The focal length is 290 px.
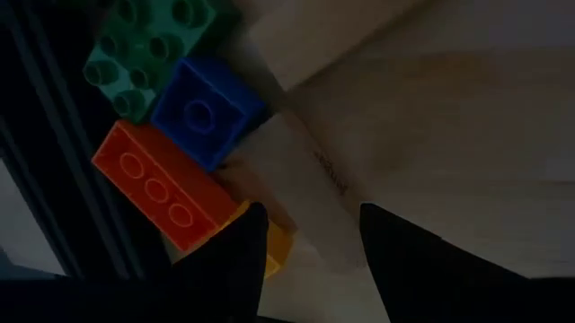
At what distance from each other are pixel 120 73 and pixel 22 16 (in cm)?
4.5

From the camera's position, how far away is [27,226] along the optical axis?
0.653 feet

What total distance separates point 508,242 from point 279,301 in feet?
0.402

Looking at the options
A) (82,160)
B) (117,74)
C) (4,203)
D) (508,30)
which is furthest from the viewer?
(4,203)

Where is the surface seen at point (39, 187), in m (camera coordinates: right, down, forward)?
(-0.139, 0.013, 0.160)

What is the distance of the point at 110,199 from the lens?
151 millimetres

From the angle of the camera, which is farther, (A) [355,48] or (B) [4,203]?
(B) [4,203]

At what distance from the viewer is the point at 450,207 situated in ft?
0.392

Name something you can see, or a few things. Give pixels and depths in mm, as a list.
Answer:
- green brick (147,49): 105 mm
- blue brick (202,113): 114 mm
- orange brick (162,187): 133 mm

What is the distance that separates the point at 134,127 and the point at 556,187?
0.167 meters

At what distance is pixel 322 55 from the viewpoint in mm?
98

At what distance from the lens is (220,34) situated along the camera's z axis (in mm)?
108

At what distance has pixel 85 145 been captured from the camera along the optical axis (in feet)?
0.463

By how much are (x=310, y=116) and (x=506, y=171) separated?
3.03 inches

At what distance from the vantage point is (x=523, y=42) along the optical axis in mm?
90

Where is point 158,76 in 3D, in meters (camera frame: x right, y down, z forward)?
(-0.050, -0.034, 0.111)

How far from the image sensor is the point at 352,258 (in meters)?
0.129

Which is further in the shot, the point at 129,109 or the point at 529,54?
the point at 129,109
